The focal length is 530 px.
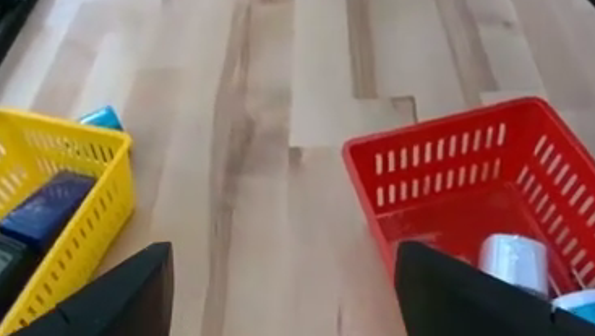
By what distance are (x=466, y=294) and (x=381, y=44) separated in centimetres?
35.8

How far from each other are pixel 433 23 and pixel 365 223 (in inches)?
7.74

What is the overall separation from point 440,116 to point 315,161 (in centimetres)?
9.1

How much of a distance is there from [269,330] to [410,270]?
0.195 meters

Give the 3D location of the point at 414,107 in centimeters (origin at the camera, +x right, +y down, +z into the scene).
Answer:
(7.9, -4.1, 37.4)

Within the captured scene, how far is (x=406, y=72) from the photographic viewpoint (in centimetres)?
39.8

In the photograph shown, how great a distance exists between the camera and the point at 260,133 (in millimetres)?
372

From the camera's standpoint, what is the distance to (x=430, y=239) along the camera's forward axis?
30.3 cm

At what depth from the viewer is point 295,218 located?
0.324 meters

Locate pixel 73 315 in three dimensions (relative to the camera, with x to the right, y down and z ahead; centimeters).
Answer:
(-3.0, 2.0, 6.8)

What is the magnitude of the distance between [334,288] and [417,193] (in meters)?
0.072

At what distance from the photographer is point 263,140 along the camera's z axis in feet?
1.204

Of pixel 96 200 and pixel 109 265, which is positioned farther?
pixel 109 265

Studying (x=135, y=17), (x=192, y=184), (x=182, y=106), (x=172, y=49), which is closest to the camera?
(x=192, y=184)

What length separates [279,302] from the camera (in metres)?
0.290

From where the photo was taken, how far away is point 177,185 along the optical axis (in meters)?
0.348

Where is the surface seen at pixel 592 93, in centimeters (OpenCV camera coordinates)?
(19.4, -4.9, 36.9)

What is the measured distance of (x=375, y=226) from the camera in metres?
0.251

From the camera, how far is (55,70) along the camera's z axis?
441 millimetres

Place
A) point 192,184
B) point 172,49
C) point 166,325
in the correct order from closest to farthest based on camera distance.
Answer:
point 166,325
point 192,184
point 172,49

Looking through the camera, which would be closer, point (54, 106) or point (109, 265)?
point (109, 265)

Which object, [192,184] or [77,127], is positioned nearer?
[77,127]

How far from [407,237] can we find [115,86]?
0.263 meters
